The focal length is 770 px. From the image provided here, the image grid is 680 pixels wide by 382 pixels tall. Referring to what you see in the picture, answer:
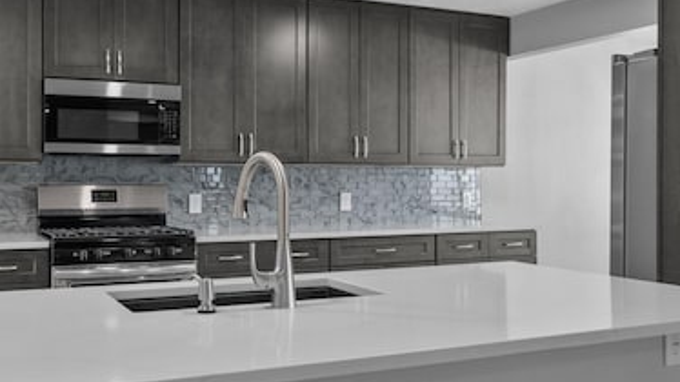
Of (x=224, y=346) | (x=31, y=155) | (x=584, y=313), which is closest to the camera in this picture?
(x=224, y=346)

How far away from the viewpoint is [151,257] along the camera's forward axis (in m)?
3.92

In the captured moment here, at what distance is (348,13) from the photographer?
4.83 meters

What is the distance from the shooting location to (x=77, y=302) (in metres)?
1.99

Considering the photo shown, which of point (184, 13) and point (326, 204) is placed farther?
point (326, 204)

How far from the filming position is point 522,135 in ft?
19.1

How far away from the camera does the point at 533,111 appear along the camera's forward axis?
5.83m

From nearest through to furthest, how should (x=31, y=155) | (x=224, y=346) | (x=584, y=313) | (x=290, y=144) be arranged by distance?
(x=224, y=346)
(x=584, y=313)
(x=31, y=155)
(x=290, y=144)

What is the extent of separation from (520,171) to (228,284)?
153 inches

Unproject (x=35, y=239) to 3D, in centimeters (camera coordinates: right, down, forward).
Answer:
(-158, 25, 389)

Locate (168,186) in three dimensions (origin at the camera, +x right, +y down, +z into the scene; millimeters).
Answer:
(-1055, -28, 4656)

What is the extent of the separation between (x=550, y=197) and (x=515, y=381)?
4.07m

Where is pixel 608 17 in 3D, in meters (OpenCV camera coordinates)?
(1.56, -1.02, 4.63)

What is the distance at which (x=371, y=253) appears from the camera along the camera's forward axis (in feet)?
15.4

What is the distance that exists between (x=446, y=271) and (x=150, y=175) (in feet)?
8.16

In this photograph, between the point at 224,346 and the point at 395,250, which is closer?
the point at 224,346

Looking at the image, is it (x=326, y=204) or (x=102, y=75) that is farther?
(x=326, y=204)

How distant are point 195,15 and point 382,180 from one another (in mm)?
1868

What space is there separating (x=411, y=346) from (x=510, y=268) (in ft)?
4.21

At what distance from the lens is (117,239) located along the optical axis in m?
3.83

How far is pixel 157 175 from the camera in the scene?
463 cm

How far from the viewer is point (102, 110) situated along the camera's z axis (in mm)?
4055

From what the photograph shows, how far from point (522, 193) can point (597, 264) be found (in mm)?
710
